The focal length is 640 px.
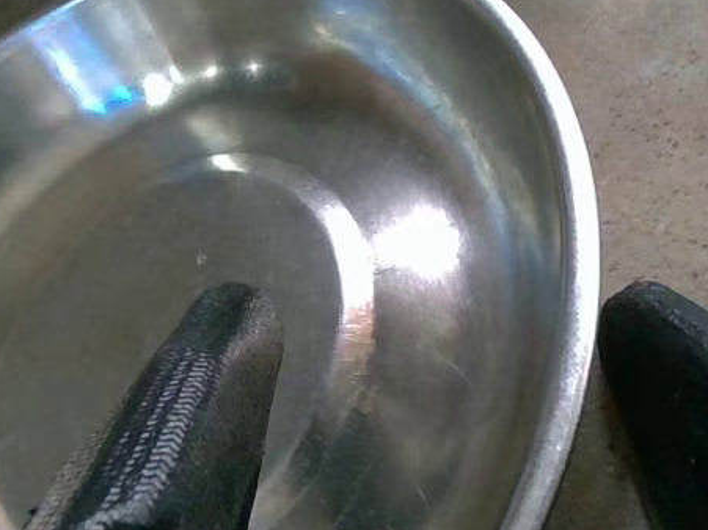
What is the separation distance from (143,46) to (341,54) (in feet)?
0.186

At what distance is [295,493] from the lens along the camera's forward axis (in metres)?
0.114

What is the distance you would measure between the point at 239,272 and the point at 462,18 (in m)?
0.071

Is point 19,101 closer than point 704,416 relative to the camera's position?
No

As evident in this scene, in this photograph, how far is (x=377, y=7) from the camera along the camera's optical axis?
0.136 metres

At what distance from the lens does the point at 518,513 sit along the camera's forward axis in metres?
0.069

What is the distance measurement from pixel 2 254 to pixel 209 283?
65 mm

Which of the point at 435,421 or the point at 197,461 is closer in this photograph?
the point at 197,461

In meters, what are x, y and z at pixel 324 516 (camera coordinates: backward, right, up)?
(-0.109, -0.005, -0.043)

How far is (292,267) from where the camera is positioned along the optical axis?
13.7 centimetres

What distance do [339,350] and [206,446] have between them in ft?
0.189

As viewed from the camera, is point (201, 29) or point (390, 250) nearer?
point (390, 250)

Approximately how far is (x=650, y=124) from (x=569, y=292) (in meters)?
0.056

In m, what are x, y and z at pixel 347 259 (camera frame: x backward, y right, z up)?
(-0.131, -0.001, 0.001)

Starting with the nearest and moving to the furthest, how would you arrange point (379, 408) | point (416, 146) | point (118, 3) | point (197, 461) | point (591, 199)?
point (197, 461) → point (591, 199) → point (379, 408) → point (416, 146) → point (118, 3)

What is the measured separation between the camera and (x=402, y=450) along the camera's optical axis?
0.356 feet

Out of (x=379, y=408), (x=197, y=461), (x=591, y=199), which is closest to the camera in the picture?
(x=197, y=461)

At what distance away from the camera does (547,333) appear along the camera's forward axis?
0.288 ft

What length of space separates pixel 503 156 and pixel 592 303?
41mm

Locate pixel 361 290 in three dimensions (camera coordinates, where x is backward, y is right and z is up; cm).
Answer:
(-12.7, 0.2, -0.5)

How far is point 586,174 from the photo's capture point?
0.295ft

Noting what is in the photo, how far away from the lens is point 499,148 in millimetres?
115

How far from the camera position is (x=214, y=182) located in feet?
0.525
